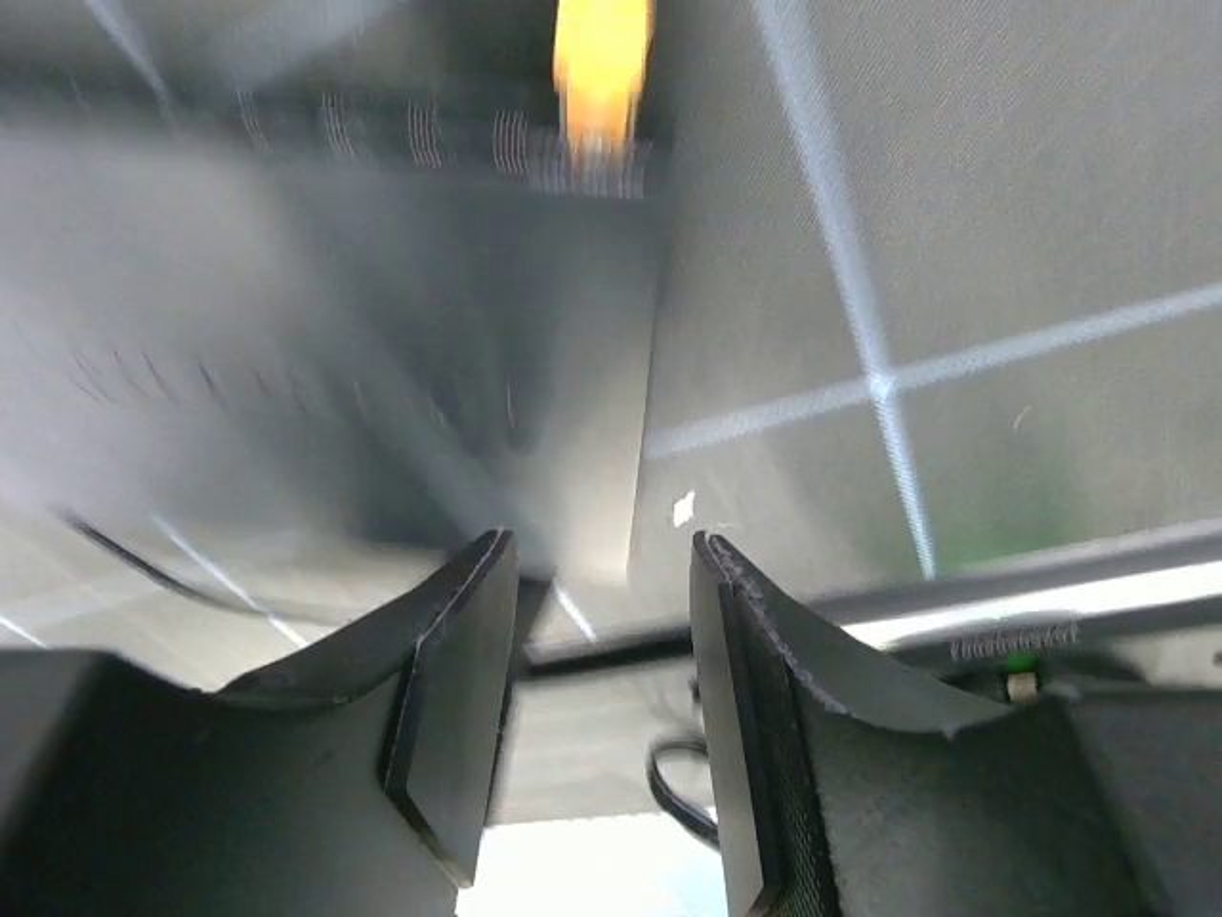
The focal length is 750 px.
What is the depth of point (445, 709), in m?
0.088
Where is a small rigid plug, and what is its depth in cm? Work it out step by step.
Position in the image: (604, 37)
Edge pixels: (554, 82), (642, 82)
Apparent size = 642 - 554 = 88 px
Real size ≈ 1.5 cm
Distance from the camera = focal length · real size / apparent size = 750 · 1.5 / 88 = 12.8 cm
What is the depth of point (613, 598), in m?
0.227
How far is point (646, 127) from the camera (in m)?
0.132
